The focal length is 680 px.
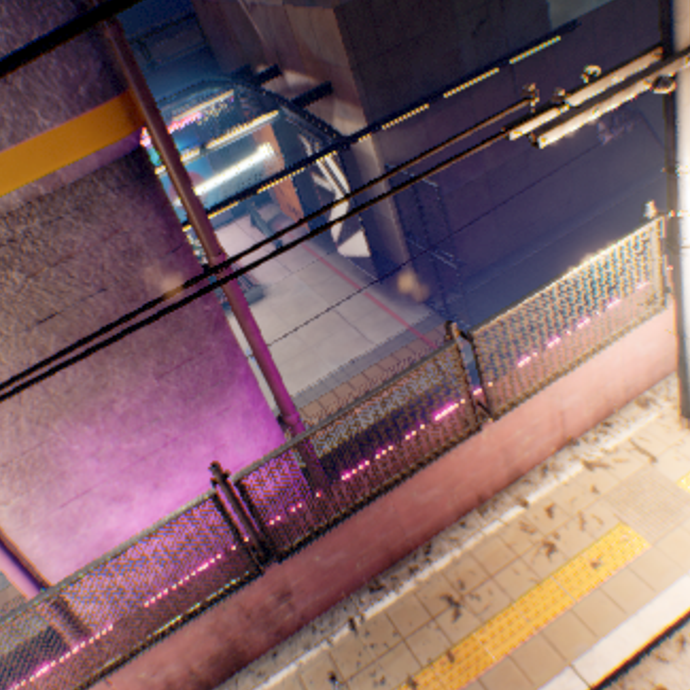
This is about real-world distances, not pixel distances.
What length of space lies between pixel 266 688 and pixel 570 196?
1894 centimetres

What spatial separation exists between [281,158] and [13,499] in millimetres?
17522

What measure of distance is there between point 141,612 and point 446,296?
16.2 meters

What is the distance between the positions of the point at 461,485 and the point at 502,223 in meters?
15.2

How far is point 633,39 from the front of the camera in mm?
20295

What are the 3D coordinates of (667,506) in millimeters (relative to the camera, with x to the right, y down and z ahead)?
(3150, 1542, 7068)

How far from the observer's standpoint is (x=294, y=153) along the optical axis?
23.8 m

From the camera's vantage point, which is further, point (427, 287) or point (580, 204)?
point (580, 204)

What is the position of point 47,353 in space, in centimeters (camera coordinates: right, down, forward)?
(-281, 6, 627)

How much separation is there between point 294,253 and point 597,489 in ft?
64.4

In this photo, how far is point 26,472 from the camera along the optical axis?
6.72 m

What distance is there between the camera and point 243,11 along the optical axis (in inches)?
815

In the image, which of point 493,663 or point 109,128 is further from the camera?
point 493,663

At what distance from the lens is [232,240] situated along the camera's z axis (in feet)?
92.6

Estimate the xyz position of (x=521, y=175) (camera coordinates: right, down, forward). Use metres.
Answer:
(5.30, -5.25, 20.58)

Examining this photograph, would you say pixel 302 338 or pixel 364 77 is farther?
pixel 302 338

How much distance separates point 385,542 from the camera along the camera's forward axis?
7157mm

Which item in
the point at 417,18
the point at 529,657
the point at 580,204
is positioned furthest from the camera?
the point at 580,204

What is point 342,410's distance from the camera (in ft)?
19.8

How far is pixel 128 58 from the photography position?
6149mm

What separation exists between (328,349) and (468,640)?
1437 cm

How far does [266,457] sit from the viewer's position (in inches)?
231

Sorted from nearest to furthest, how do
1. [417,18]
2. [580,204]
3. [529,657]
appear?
[529,657]
[417,18]
[580,204]
